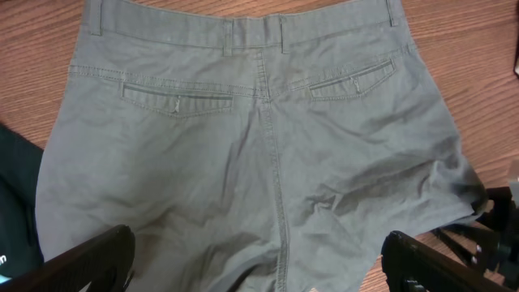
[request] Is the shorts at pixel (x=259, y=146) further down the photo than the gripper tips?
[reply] No.
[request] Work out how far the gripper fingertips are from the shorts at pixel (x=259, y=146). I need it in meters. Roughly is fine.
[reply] Estimated at 0.25 m.
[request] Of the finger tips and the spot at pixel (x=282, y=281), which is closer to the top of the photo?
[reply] The finger tips are nearer the top of the photo than the spot at pixel (x=282, y=281).
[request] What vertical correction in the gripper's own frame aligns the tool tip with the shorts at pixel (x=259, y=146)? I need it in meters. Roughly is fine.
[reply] Move the gripper 0.08 m down.
